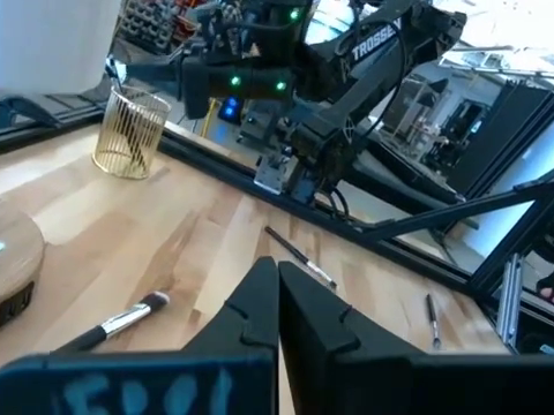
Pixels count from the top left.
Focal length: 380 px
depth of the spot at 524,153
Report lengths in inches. 139.6 in
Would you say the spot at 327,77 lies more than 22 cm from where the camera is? yes
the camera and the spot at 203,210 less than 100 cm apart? yes
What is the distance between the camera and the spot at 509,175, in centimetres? 359.1 cm
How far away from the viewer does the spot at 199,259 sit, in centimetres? 40.6 cm
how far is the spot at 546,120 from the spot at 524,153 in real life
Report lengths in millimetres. 316 mm
